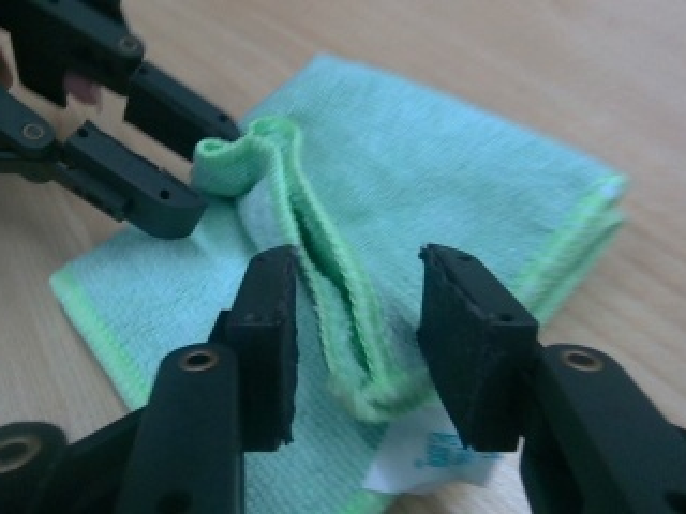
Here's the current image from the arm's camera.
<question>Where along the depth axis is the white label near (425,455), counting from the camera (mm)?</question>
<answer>95 mm</answer>
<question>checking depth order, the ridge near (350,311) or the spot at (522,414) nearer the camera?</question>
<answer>the spot at (522,414)</answer>
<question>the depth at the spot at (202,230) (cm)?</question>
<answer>16.2 cm</answer>
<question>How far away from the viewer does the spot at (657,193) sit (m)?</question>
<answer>0.161 m</answer>
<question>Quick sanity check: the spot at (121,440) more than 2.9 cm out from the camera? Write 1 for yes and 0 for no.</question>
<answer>1</answer>
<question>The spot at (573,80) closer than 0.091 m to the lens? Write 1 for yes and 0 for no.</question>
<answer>0</answer>
